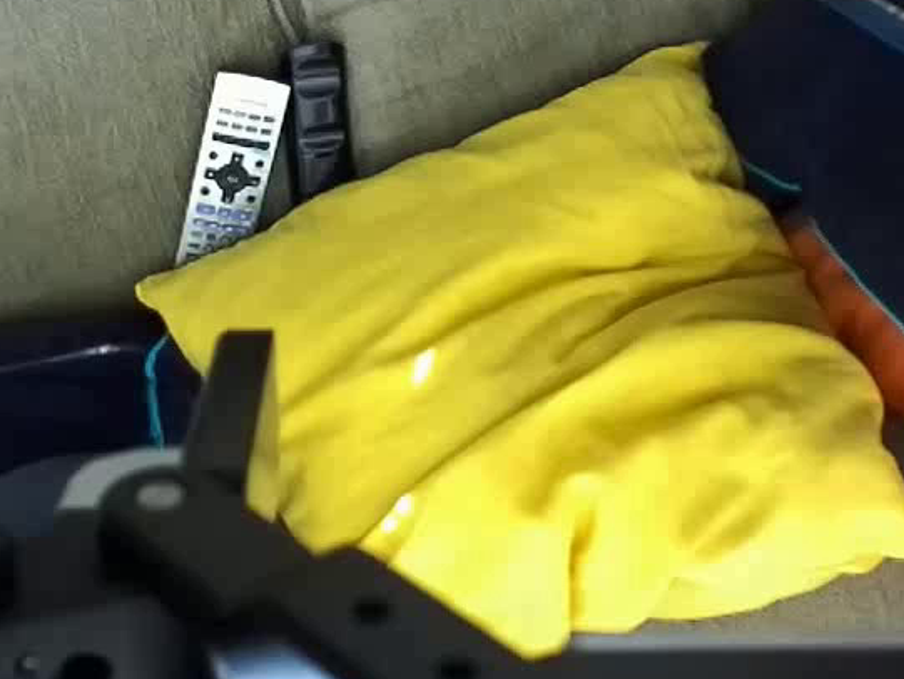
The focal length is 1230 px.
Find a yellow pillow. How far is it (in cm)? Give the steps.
Position in the image: (570, 425)
Edges: (426, 156), (631, 628)
Span in the image = √((631 - 426)² + (628 - 156)²) = 515 px
Physical span ≈ 32.3 cm
Depth = focal length · physical span / span in the image = 1230 · 32.3 / 515 = 77.1 cm
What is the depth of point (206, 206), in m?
0.865
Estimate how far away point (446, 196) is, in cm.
80.7
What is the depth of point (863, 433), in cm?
67.9
